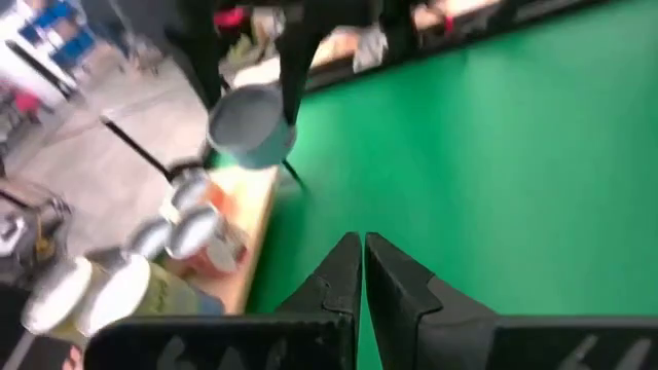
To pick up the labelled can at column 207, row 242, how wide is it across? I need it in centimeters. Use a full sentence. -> The labelled can at column 207, row 242 has a width of 8 centimetres.
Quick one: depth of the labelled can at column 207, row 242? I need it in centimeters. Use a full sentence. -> The camera depth at the labelled can at column 207, row 242 is 32 centimetres.
